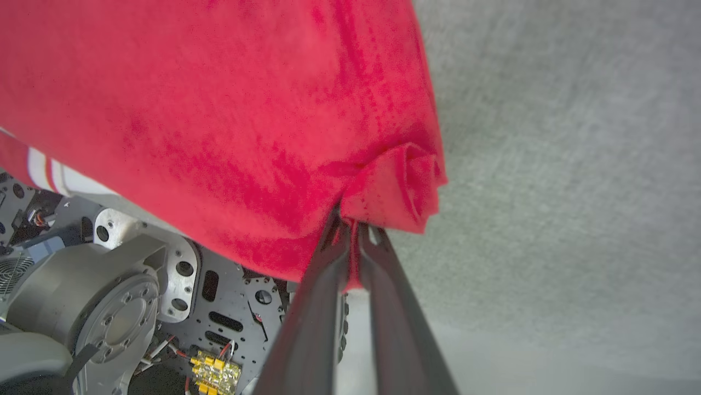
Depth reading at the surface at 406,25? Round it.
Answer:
3 in
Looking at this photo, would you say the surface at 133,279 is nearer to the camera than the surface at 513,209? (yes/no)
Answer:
No
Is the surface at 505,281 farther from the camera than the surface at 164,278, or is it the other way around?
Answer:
The surface at 164,278
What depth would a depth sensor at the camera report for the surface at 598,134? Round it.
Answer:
4 in
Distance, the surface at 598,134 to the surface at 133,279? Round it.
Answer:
17 in
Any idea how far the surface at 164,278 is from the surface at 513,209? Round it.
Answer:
18 in
